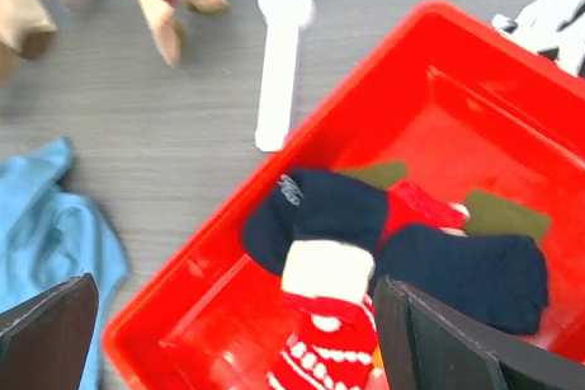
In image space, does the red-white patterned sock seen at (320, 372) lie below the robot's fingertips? Yes.
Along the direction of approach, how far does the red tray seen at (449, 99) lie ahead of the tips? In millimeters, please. 329 millimeters in the pointing direction.
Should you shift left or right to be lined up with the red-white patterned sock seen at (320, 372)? My answer: right.
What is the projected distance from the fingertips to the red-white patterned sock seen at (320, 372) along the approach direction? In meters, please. 0.098 meters.
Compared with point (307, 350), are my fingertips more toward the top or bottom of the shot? The fingertips are nearer the top of the shot than point (307, 350).
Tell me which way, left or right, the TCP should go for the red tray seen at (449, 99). Right!
